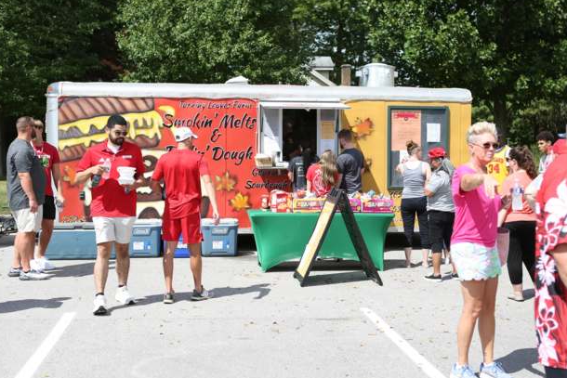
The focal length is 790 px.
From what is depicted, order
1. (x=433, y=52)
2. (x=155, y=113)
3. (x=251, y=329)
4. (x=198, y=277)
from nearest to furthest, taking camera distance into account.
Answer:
(x=251, y=329), (x=198, y=277), (x=155, y=113), (x=433, y=52)

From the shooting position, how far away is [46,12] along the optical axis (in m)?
32.4

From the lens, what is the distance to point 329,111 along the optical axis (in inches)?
533

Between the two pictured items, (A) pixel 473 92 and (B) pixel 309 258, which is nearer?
(B) pixel 309 258

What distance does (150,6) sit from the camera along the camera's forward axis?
2777cm

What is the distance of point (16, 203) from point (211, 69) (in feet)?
60.9

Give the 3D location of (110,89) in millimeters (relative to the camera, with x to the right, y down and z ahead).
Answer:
(-2800, -1608, 12832)

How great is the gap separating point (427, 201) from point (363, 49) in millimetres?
29310

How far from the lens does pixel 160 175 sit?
844 centimetres

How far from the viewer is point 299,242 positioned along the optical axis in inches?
424

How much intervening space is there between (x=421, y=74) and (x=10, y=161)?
62.8 feet

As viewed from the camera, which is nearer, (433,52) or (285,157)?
(285,157)

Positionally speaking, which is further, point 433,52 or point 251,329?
point 433,52

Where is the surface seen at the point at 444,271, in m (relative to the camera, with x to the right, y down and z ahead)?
(2.26, 1.16, 10.93)

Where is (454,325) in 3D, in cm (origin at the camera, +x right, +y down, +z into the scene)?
(163, 131, 744)

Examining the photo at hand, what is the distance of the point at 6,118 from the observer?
35688mm

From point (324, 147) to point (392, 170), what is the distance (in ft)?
4.08

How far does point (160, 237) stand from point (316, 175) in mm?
2837

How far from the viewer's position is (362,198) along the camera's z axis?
433 inches

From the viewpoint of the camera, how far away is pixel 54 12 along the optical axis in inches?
1272

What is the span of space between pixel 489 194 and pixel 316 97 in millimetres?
8400

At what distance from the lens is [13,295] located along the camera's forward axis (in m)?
9.02

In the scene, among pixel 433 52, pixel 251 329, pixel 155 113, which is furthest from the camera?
pixel 433 52
